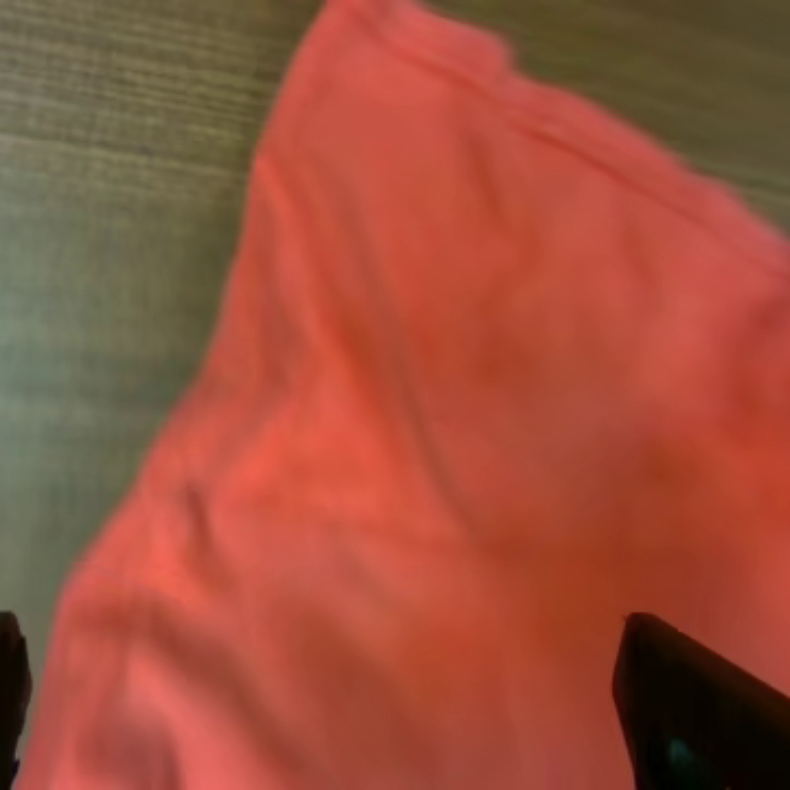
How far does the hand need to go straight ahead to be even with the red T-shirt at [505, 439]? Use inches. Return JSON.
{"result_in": 4.3}
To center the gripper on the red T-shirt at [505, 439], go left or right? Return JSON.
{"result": "right"}
